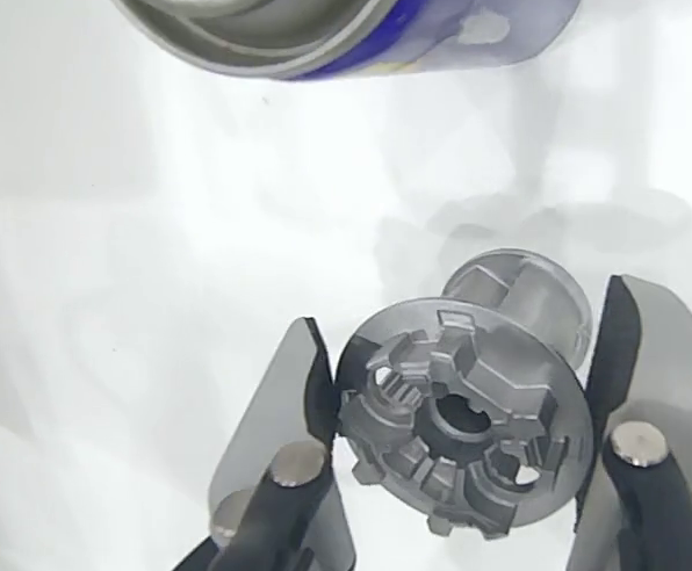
1. whats closer to the camera the point at (x=112, y=87) or the metal hub located at (x=465, y=425)
the metal hub located at (x=465, y=425)
2. whats closer to the camera the point at (x=0, y=101) or the table located at (x=689, y=92)
the table located at (x=689, y=92)
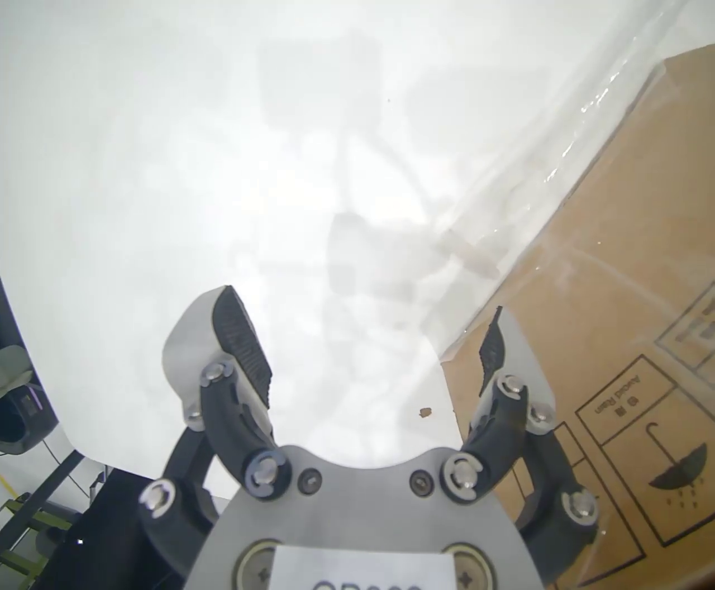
3. whats closer to the camera the point at (x=244, y=370) or the small brown crumb located at (x=424, y=413)
the point at (x=244, y=370)
4. whats closer to the camera the point at (x=153, y=408) or the point at (x=544, y=464)
the point at (x=544, y=464)
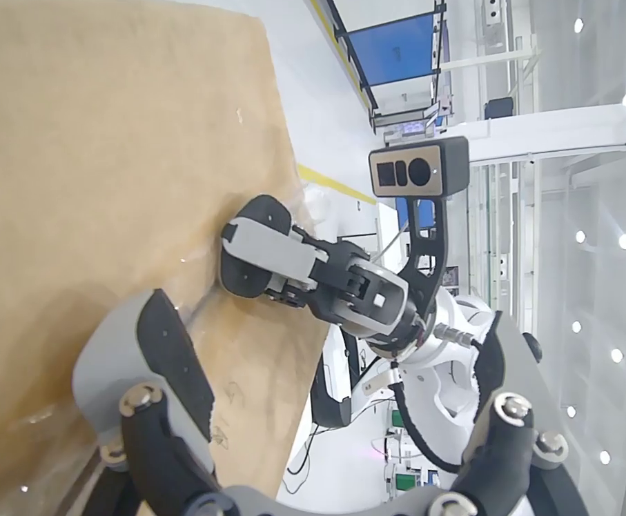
5. whats closer to the camera the point at (x=613, y=320) or the point at (x=425, y=403)
the point at (x=425, y=403)
6. whats closer to the camera the point at (x=582, y=60) or the point at (x=521, y=90)
the point at (x=582, y=60)
